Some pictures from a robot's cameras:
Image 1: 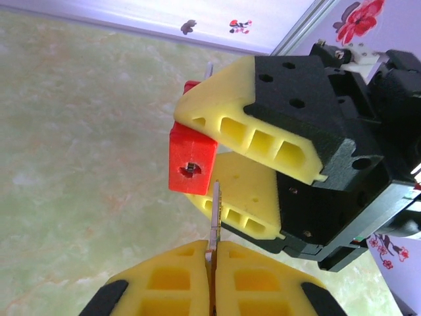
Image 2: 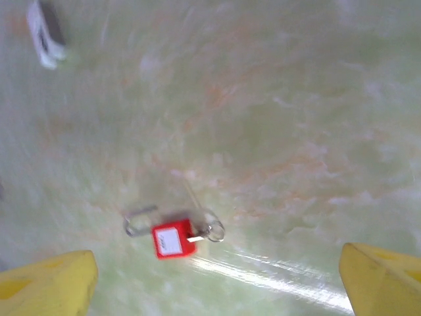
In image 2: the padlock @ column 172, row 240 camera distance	28.8 cm
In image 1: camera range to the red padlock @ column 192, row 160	11.5 cm
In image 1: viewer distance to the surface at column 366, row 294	51.1 cm
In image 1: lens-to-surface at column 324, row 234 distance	12.3 cm
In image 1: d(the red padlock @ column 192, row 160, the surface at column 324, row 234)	7.2 cm
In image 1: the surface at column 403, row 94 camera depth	9.0 cm
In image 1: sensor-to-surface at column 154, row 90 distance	49.8 cm
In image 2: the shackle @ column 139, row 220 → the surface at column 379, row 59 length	31.6 cm
